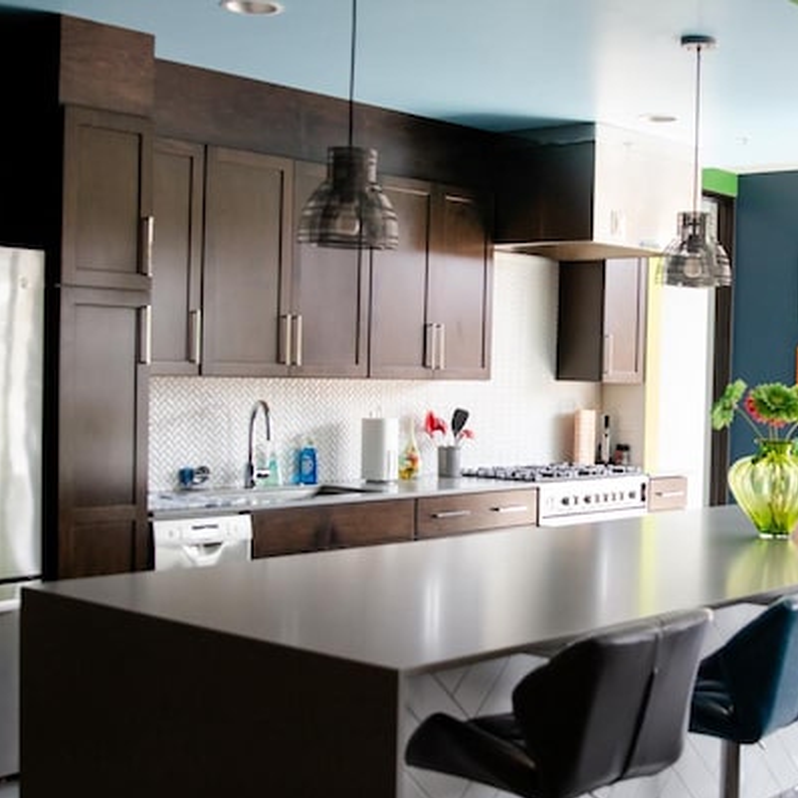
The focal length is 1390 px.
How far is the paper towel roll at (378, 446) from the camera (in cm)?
637.9
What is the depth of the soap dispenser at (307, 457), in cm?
627.3
